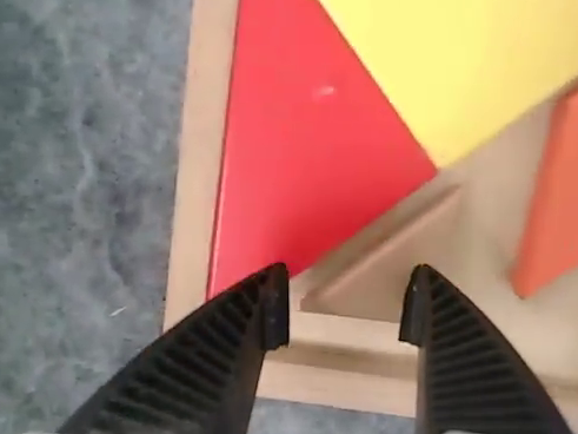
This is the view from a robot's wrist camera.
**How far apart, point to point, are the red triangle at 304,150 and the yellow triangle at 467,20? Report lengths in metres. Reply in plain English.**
A straight line from the red triangle at 304,150 to the yellow triangle at 467,20 would be 0.045 metres long.

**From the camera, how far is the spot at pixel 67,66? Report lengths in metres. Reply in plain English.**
The spot at pixel 67,66 has a depth from the camera of 0.130 metres.

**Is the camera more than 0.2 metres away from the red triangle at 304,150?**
no

